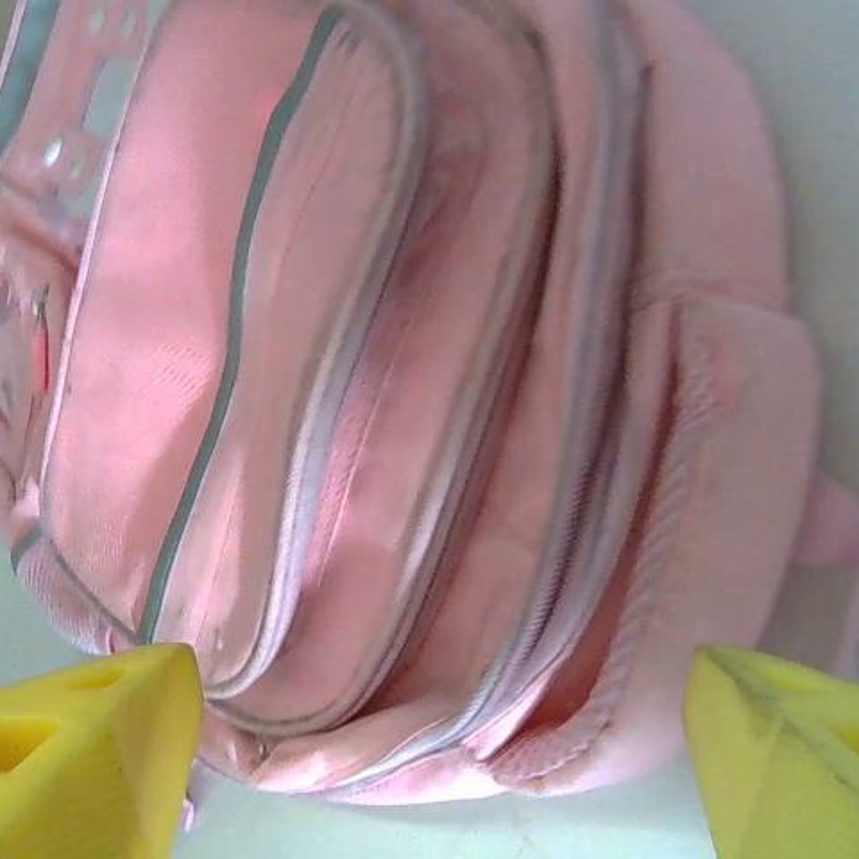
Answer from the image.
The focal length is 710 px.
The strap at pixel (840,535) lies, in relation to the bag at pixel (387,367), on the right side of it in the image.
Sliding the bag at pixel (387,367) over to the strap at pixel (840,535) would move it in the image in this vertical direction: down.
